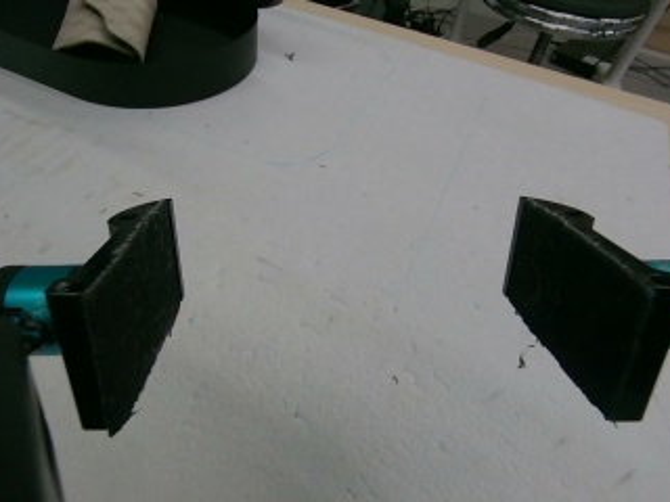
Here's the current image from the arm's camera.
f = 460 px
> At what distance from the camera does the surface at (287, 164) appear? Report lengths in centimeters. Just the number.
25.8
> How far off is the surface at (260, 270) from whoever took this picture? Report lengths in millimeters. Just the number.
207
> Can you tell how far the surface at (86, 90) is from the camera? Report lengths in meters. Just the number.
0.276
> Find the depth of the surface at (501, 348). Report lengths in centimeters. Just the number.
19.5
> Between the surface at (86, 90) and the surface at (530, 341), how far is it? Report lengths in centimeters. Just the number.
28.8
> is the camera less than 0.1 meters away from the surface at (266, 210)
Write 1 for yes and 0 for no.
0
